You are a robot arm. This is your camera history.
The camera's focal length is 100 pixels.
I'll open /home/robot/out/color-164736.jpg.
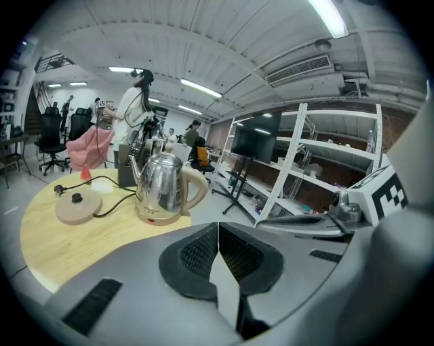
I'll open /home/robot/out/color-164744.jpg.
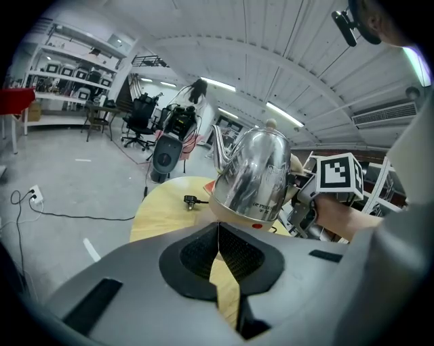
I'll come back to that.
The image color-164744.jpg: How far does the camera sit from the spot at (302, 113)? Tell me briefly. Maybe 2.25 m.
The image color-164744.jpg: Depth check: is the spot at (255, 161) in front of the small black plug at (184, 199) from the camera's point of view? yes
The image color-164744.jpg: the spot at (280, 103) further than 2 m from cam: yes
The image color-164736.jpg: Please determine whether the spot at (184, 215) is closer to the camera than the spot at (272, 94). yes
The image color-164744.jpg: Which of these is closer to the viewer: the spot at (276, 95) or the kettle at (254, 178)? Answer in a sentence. The kettle at (254, 178) is nearer the lens.
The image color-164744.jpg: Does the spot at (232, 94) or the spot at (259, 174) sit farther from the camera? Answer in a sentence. The more distant is the spot at (232, 94).
